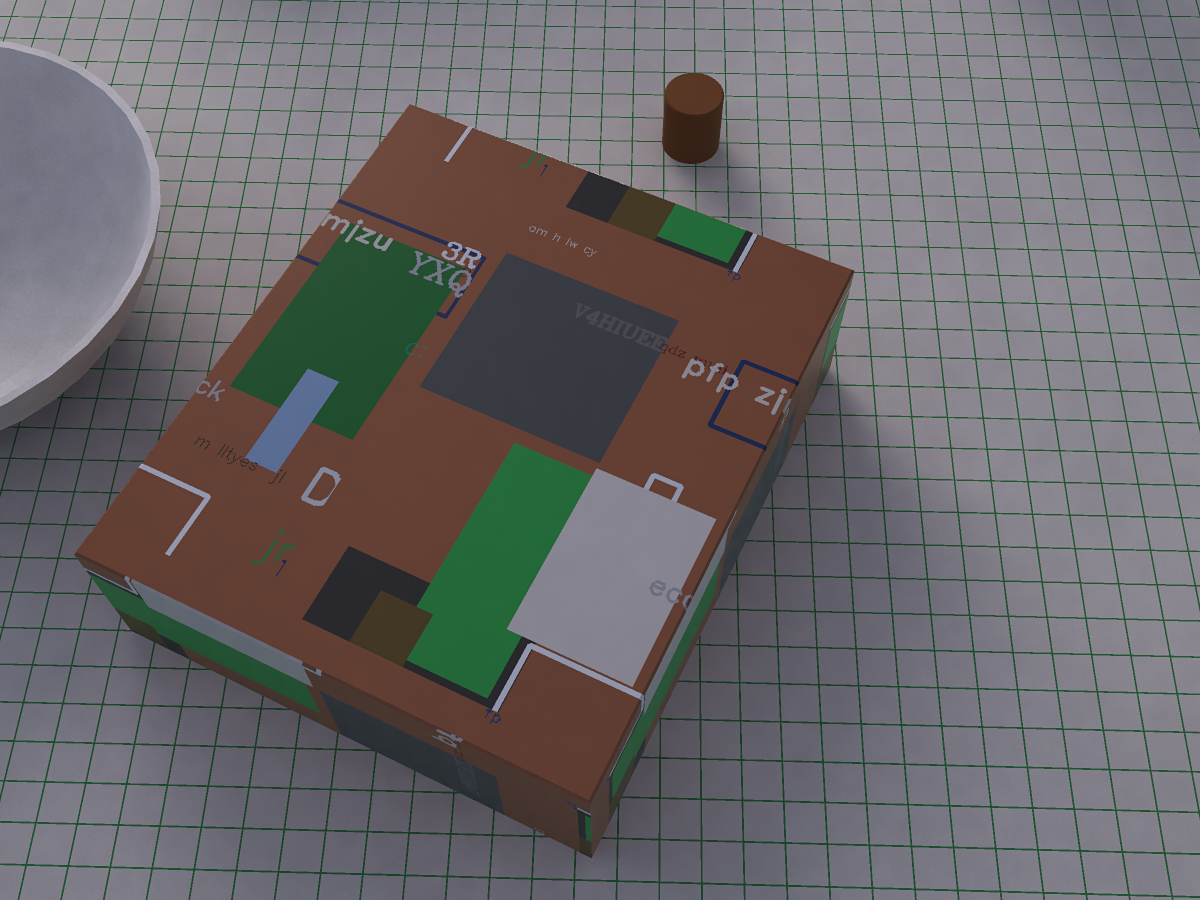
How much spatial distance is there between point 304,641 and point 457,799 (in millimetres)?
77

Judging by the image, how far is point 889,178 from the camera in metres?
0.561

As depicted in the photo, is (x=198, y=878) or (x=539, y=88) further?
(x=539, y=88)

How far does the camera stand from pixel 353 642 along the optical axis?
0.399m

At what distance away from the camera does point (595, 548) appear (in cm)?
41.3

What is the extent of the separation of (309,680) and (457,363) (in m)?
0.109

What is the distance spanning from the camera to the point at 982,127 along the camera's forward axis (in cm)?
57.4

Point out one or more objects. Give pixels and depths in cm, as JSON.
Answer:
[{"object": "box", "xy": [479, 468], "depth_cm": 42.7}]

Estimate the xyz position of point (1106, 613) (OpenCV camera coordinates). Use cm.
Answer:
(16.8, 5.4, 46.7)

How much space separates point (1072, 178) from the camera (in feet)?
1.840

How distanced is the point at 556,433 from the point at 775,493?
0.316ft

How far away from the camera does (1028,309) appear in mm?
529

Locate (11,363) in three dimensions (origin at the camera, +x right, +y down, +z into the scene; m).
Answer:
(-0.215, -0.032, 0.513)

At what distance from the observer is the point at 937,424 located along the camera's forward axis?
0.504m

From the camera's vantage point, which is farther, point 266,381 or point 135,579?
point 266,381

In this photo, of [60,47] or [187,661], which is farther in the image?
[60,47]

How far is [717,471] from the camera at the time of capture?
42.6 cm

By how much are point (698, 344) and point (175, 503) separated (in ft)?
0.553
